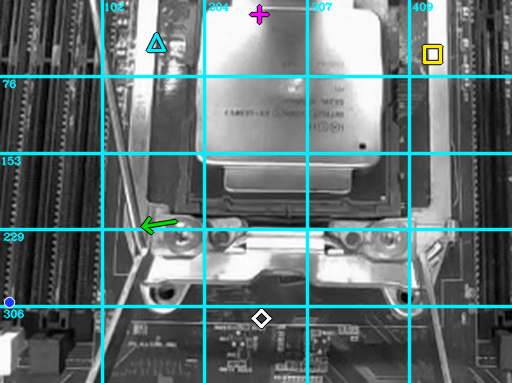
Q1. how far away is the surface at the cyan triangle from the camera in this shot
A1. about 17.0 centimetres

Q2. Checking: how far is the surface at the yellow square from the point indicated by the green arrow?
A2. about 8.0 centimetres

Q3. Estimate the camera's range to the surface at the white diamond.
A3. about 15.5 centimetres

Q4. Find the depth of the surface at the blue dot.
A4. about 15.6 centimetres

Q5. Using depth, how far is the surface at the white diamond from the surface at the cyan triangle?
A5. about 7.0 centimetres

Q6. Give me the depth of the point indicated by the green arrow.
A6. about 16.0 centimetres

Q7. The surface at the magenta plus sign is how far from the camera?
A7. about 16.2 centimetres

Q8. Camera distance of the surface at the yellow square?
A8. about 16.4 centimetres

